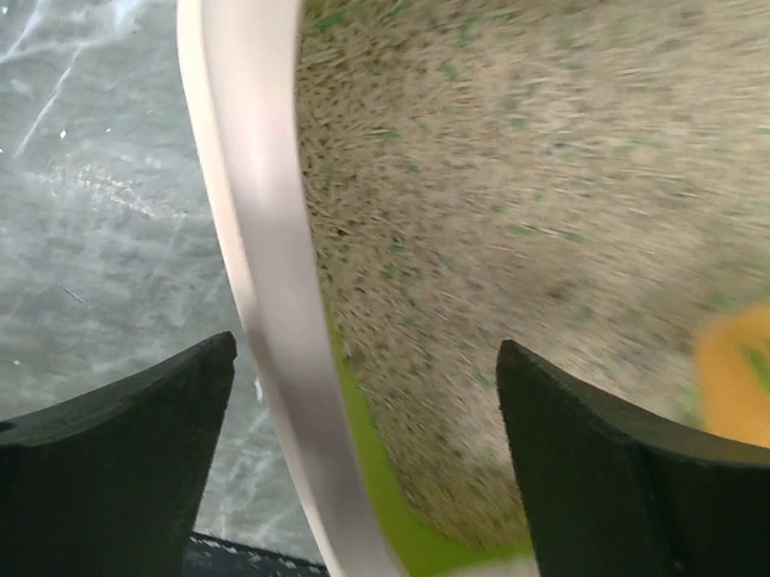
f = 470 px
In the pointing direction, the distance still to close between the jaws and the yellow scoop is 0.011 m.
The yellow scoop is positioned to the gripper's right.
